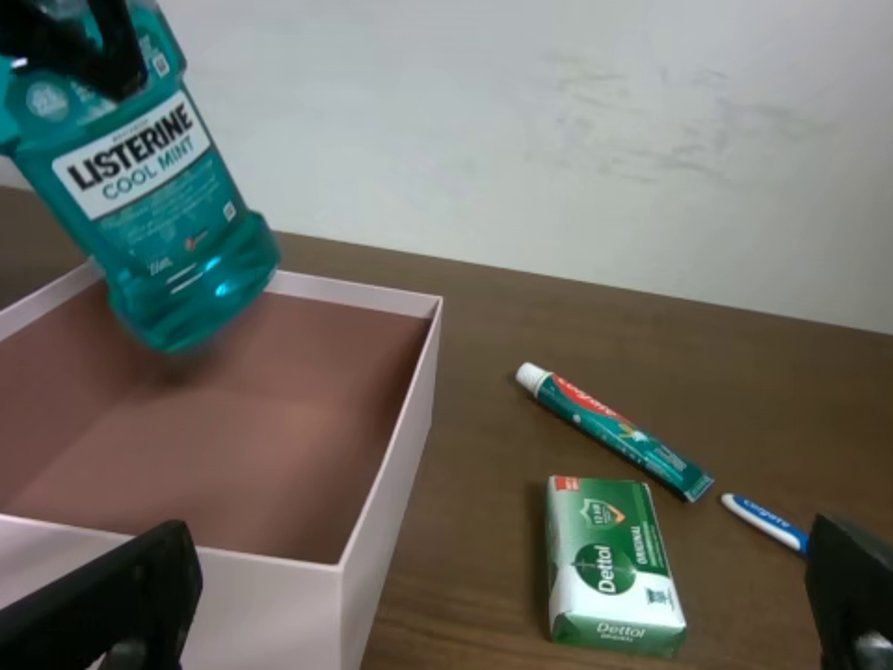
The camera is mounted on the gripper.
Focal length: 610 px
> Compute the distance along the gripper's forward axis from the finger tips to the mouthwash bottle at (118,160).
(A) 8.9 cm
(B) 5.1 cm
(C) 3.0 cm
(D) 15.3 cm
(D)
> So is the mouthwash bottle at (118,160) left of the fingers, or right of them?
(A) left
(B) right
(A)
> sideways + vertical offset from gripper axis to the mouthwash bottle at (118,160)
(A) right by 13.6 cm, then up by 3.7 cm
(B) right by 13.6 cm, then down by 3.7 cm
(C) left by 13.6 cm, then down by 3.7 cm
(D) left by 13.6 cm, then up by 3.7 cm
(D)
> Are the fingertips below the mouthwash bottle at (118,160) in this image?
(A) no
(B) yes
(B)
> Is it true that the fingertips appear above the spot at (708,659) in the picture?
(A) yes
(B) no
(A)
